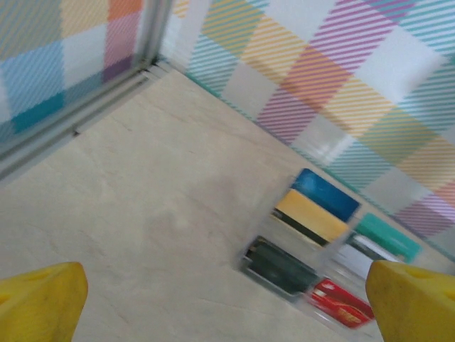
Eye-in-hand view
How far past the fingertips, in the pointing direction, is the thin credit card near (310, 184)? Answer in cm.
About 24 cm
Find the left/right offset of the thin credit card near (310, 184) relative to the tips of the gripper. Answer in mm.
Right by 107 mm
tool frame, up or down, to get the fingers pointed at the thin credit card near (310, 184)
Down
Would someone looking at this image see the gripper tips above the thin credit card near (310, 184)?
No
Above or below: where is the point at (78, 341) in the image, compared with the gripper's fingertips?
Below
